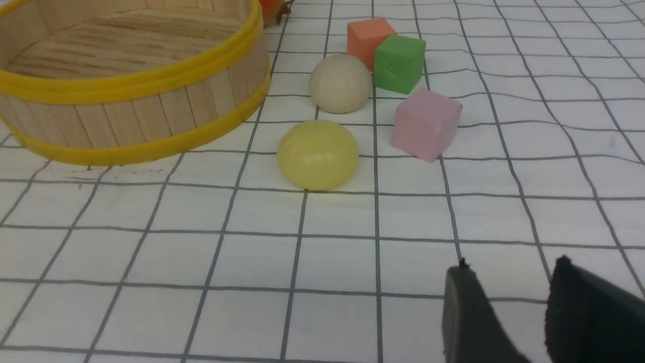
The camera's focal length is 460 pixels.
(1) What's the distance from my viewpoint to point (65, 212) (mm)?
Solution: Approx. 300 millimeters
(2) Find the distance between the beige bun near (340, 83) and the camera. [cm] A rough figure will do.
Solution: Approx. 35 centimeters
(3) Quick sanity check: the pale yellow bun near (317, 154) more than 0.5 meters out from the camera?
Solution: Nope
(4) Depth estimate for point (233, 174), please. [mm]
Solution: Approx. 321 millimeters
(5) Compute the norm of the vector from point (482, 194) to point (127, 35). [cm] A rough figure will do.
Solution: Approx. 34 centimeters
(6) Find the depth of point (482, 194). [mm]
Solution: Approx. 298 millimeters
